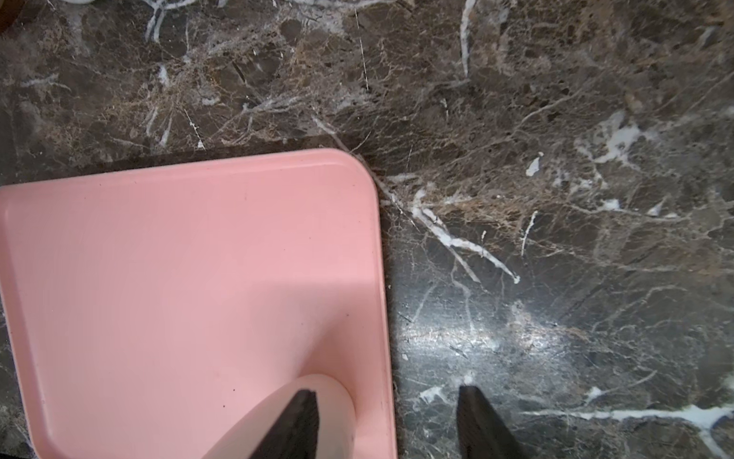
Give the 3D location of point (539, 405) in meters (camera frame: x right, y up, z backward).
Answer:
(0.115, -0.109, -0.207)

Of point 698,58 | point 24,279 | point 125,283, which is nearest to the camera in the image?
point 698,58

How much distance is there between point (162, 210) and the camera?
27.5 centimetres

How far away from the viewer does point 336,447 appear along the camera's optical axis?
0.641 feet

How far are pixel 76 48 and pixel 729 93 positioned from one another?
1.512 ft

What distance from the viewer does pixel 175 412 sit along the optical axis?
30.2cm

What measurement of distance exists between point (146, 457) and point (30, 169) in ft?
0.901

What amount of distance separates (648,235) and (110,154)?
40.4cm

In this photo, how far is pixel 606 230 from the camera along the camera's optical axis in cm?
18.2

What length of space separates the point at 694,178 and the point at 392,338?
0.203 metres

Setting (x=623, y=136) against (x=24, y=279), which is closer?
(x=623, y=136)

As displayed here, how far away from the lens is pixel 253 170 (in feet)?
0.800

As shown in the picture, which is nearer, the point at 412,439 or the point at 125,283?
the point at 412,439

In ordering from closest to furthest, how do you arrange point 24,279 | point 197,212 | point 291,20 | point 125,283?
point 291,20 → point 197,212 → point 125,283 → point 24,279

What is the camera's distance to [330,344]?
24.5cm

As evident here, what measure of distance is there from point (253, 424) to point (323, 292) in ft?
0.283

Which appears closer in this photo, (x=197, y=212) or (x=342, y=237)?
(x=342, y=237)

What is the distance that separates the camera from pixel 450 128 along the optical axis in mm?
201

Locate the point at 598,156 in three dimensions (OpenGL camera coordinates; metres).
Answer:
(0.136, 0.040, -0.178)

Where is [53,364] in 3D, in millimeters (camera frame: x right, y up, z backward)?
(-307, -124, -341)

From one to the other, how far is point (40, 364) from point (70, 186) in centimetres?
18.2

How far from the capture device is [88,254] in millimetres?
307

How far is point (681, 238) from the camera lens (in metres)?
0.170
